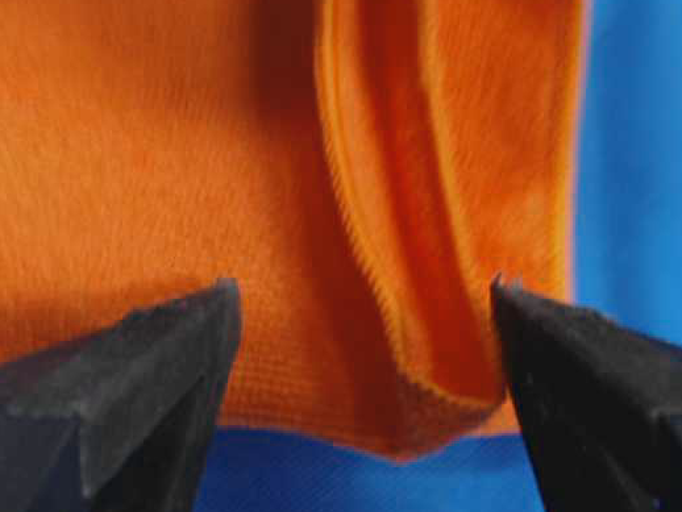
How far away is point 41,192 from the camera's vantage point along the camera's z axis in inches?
7.28

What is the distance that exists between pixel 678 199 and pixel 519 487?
0.084 meters

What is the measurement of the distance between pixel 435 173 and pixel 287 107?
0.124 feet

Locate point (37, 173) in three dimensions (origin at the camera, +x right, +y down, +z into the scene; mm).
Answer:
(-67, -18, 186)

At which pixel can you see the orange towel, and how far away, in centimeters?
[196, 200], 17.9 centimeters

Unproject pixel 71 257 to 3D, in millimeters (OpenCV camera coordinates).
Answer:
(-58, 0, 181)

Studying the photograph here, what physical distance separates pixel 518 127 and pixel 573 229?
3.0cm

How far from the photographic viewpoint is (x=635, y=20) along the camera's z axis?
224 millimetres

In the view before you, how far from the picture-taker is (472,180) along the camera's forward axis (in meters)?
0.196

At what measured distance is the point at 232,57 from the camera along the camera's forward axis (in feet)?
0.622

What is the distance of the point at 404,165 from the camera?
0.177m

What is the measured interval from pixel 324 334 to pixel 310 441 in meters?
0.034

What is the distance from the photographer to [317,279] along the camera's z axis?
0.568ft

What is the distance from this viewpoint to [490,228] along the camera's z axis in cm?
19.4

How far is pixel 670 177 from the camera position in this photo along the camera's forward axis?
8.46 inches
